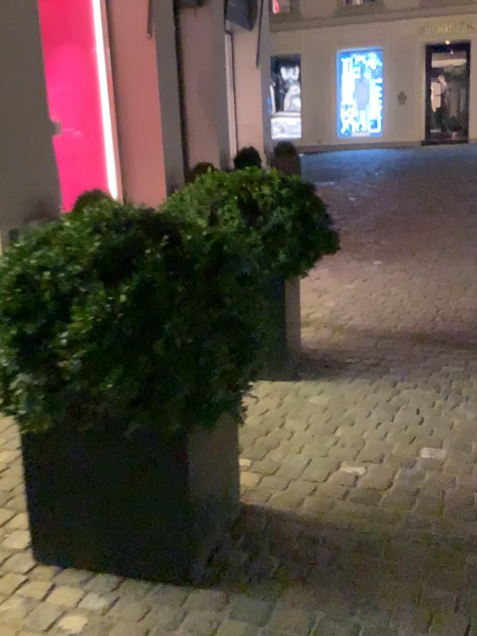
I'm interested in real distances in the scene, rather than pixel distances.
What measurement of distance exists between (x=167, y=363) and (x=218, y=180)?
1.90 m

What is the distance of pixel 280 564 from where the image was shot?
2.24 m

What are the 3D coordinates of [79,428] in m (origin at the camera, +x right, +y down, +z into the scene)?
(-0.42, 0.29, 2.05)

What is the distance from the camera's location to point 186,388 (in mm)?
1894

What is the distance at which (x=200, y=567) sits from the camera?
2.18 m

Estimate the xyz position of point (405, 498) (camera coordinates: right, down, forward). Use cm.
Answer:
(55, 60, 259)

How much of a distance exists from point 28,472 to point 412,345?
253 cm

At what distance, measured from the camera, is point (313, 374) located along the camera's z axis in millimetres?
3801

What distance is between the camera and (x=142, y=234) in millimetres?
2069

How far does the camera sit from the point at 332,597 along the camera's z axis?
6.87 ft

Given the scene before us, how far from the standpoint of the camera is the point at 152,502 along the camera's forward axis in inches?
81.2

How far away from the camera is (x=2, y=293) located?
195 cm

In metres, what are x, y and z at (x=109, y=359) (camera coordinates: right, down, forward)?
(-0.31, 0.10, 1.85)

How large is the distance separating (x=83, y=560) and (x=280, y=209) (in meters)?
1.90

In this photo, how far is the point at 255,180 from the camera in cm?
367

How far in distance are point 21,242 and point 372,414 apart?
175cm

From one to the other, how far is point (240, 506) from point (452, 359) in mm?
1795
